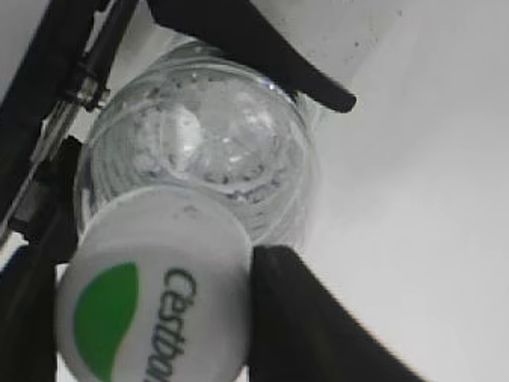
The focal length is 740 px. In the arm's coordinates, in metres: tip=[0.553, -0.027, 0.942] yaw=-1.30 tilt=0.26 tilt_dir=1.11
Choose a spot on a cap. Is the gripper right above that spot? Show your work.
Cap: at (153, 323)
Spot straight below the gripper: (156, 301)
Error right in the picture ≈ 0.001 m
Error up in the picture ≈ 0.002 m
Picture right, in the arm's axes = (cos(yaw), sin(yaw)) = (cos(-1.30), sin(-1.30)) = (0.267, -0.964)
Picture up, in the arm's axes = (-sin(yaw), cos(yaw)) = (0.964, 0.267)
Move = error right · picture right + error up · picture up = 0.001 · (0.267, -0.964) + 0.002 · (0.964, 0.267) = (0.002, 0.000) m
Goal = tip + move = (0.553, -0.027) + (0.002, 0.000) = (0.555, -0.027) m
Distance to move = √(0.002² + 0.000²) = 0.002 m
Lined up (within 0.02 m)? 0.002 < 0.02, so yes
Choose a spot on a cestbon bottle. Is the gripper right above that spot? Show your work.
Cestbon bottle: at (198, 151)
Spot straight below the gripper: (156, 301)
Error right in the picture ≈ 0.000 m
Error up in the picture ≈ 0.009 m
Picture right, in the arm's axes = (cos(yaw), sin(yaw)) = (cos(-1.30), sin(-1.30)) = (0.267, -0.964)
Picture up, in the arm's axes = (-sin(yaw), cos(yaw)) = (0.964, 0.267)
Move = error right · picture right + error up · picture up = 0.000 · (0.267, -0.964) + 0.009 · (0.964, 0.267) = (0.009, 0.002) m
Goal = tip + move = (0.553, -0.027) + (0.009, 0.002) = (0.562, -0.025) m
Distance to move = √(0.009² + 0.002²) = 0.009 m
Lined up (within 0.02 m)? 0.009 < 0.02, so yes
